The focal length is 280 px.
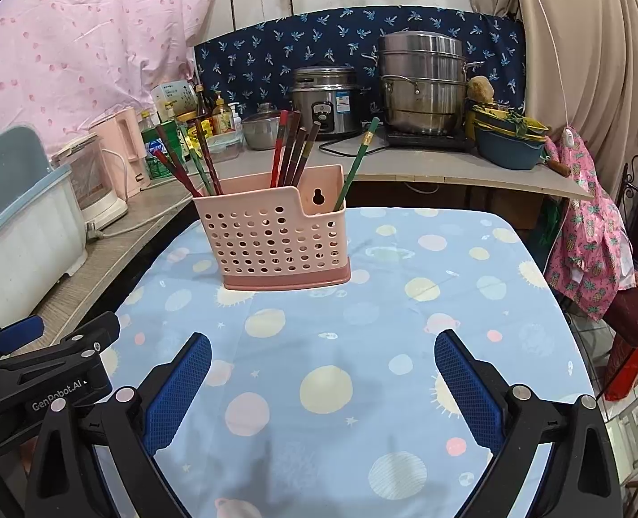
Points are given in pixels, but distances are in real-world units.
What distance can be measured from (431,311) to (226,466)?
0.28 m

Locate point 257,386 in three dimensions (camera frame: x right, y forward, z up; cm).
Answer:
(-6.4, 26.0, -13.1)

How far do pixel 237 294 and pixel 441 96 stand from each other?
723 mm

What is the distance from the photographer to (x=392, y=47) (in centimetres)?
59.5

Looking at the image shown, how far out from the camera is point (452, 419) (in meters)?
0.20

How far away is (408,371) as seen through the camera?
25.3 cm

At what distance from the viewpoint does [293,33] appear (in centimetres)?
84.6

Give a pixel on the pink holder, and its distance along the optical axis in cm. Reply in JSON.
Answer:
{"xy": [277, 240], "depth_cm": 33.3}

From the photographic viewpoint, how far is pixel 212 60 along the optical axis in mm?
955

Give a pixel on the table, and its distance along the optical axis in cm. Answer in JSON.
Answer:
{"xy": [479, 316], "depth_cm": 29.0}

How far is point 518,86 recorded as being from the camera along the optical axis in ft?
2.29

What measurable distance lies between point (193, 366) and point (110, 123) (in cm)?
75.5

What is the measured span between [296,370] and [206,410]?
4.19 inches

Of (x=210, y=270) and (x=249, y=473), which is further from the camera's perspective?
(x=210, y=270)

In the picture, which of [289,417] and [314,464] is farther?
[289,417]

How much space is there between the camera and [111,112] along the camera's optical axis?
62.0 centimetres

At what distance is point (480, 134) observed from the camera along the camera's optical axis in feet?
2.07

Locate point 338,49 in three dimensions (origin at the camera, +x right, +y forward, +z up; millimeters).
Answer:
(72, 867, 825)

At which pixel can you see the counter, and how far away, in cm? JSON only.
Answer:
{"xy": [434, 166], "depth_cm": 62.2}

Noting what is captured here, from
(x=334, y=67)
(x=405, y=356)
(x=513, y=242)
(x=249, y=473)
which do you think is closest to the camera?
(x=249, y=473)
